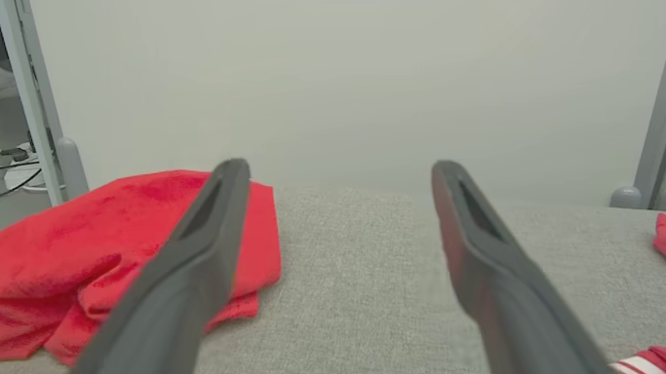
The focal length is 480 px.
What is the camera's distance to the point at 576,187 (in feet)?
2.30

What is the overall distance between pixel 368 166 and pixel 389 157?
0.128 feet

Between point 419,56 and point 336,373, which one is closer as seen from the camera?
point 336,373

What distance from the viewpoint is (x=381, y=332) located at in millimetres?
297

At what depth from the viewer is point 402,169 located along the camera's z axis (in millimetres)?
756

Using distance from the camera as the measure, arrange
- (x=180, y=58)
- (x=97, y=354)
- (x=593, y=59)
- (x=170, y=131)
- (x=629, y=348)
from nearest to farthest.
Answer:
(x=97, y=354), (x=629, y=348), (x=593, y=59), (x=180, y=58), (x=170, y=131)

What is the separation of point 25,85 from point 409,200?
0.89 meters

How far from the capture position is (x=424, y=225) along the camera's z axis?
403mm

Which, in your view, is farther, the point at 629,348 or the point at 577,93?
the point at 577,93

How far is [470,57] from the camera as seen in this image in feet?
2.12

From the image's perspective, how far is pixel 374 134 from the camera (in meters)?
0.74

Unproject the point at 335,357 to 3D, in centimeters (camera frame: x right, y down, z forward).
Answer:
(0.3, 9.7, 28.2)

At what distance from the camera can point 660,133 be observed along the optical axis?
63.6 cm

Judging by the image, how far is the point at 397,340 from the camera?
0.29 m

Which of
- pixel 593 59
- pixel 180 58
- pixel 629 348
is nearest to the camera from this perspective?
pixel 629 348

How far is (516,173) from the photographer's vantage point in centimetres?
71.2

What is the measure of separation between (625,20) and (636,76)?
0.08 meters

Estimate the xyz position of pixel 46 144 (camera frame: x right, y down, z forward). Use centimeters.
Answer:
(-60.6, -9.0, 103.1)

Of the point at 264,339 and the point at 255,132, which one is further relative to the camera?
the point at 255,132

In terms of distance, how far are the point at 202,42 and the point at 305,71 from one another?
0.559 feet

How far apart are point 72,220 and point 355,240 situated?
20.2 centimetres

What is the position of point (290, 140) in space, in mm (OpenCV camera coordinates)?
(-68, -75, 782)
